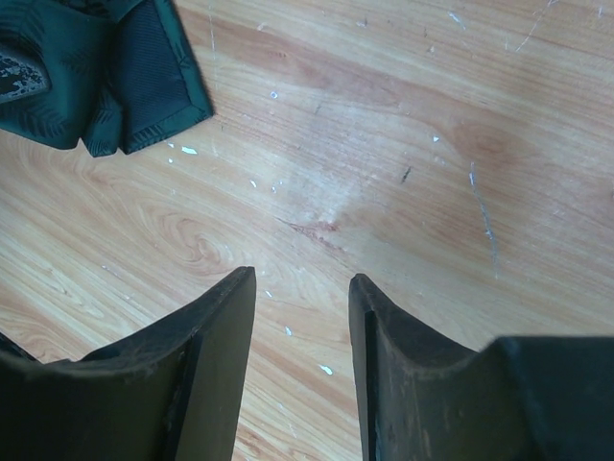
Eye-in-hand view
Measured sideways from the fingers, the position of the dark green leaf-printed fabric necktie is 8.8 centimetres to the left.
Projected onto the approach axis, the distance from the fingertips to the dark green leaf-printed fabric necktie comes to 9.4 centimetres.
